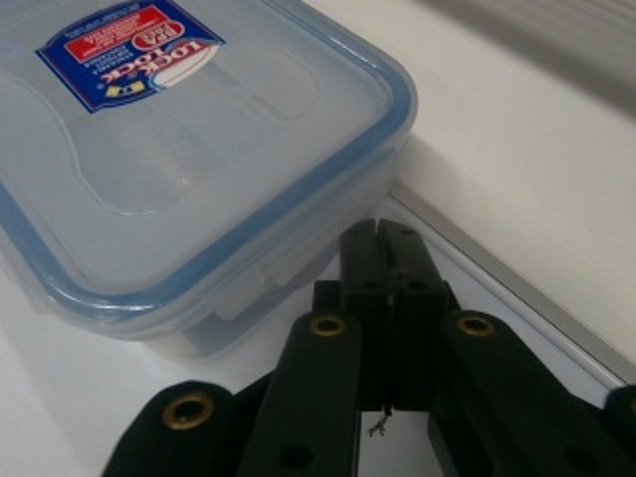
### what is distance of the box at pixel x=152, y=150 to the camera
[m]
0.097m

### What's the spatial distance between the spot at x=277, y=36 and the box at pixel x=152, y=150, in m?
0.047m

### Depth estimate for the spot at x=481, y=102, please. [m]
0.152m

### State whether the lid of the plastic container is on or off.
On

### The spot at x=159, y=380 — depth, in m?
0.119m

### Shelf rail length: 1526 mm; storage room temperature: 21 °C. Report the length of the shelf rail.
The shelf rail is 1526 mm long.

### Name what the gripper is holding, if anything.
Nothing

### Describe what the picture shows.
A black gripper with its jaws together is beside a clear plastic Lock & Lock container with a blue-edged lid on a white surface.

